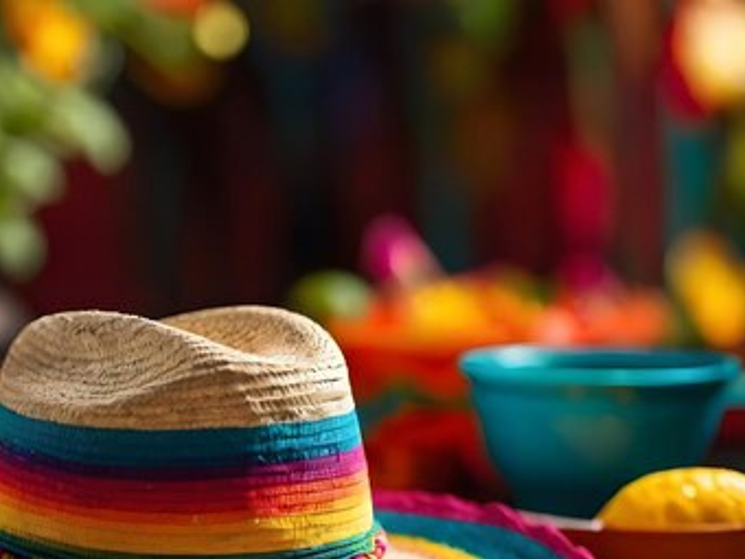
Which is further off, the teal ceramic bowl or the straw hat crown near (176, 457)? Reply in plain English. Looks like the teal ceramic bowl.
